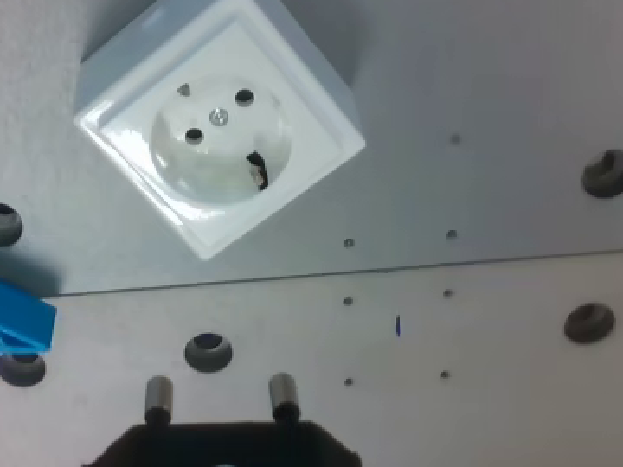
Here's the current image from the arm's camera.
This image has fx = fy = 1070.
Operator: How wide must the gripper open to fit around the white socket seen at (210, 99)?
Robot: 6.5 cm
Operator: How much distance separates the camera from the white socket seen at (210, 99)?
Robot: 30.6 cm
